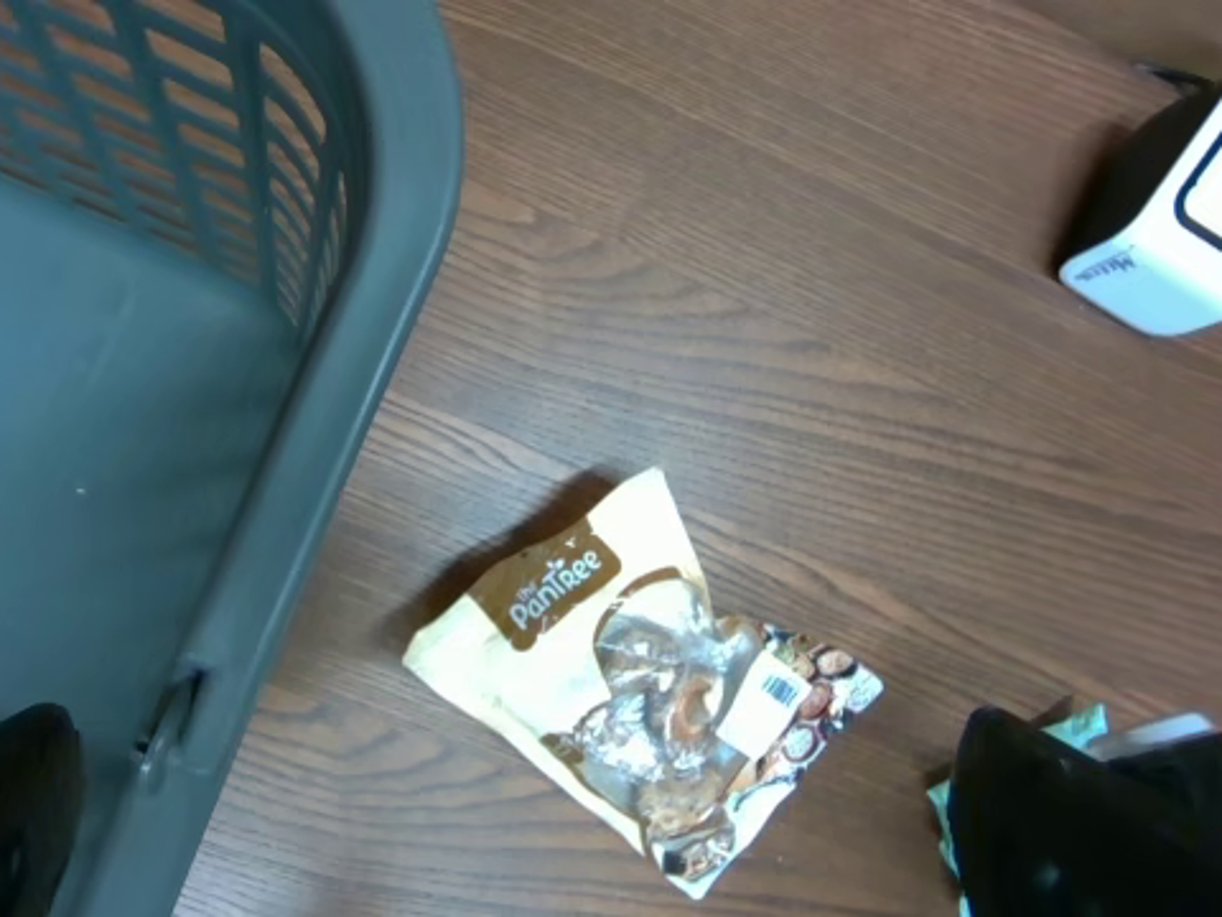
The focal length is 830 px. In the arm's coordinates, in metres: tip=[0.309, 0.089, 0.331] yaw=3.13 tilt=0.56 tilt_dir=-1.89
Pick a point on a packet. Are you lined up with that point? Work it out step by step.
Packet: at (668, 704)
Spot straight below the gripper: (383, 575)
Error right in the picture ≈ 0.143 m
Error up in the picture ≈ -0.064 m
Picture right, in the arm's axes = (cos(yaw), sin(yaw)) = (cos(3.13), sin(3.13)) = (-1.000, 0.012)
Picture up, in the arm's axes = (-sin(yaw), cos(yaw)) = (-0.012, -1.000)
Move = error right × picture right + error up × picture up = 0.143 × (-1.000, 0.012) + (-0.064) × (-0.012, -1.000) = (-0.142, 0.066) m
Target = tip + move = (0.309, 0.089) + (-0.142, 0.066) = (0.167, 0.155) m
Distance to move = √((-0.142)² + 0.066²) = 0.157 m
Lined up (within 0.02 m)? 0.157 ≥ 0.02, so no
